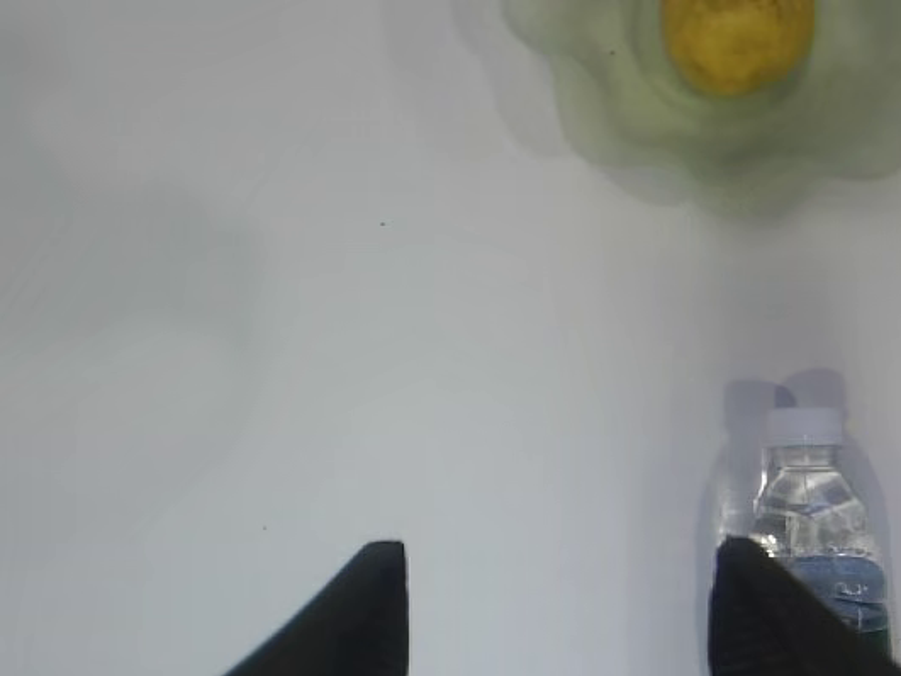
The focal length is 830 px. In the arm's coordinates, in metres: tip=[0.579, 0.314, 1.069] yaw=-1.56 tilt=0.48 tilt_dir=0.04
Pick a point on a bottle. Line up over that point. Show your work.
Bottle: at (808, 510)
Spot straight below the gripper: (558, 519)
Error right in the picture: about 0.109 m
Error up in the picture: about 0.008 m
Picture right, in the arm's axes = (cos(yaw), sin(yaw)) = (cos(-1.56), sin(-1.56)) = (0.011, -1.000)
Picture up, in the arm's axes = (-sin(yaw), cos(yaw)) = (1.000, 0.011)
Move = error right * picture right + error up * picture up = 0.109 * (0.011, -1.000) + 0.008 * (1.000, 0.011) = (0.009, -0.109) m
Goal = tip + move = (0.579, 0.314) + (0.009, -0.109) = (0.588, 0.205) m
Length of the move = sqrt(0.009^2 + (-0.109)^2) = 0.109 m
Lined up already (within 0.02 m)? 0.109 >= 0.02, so no
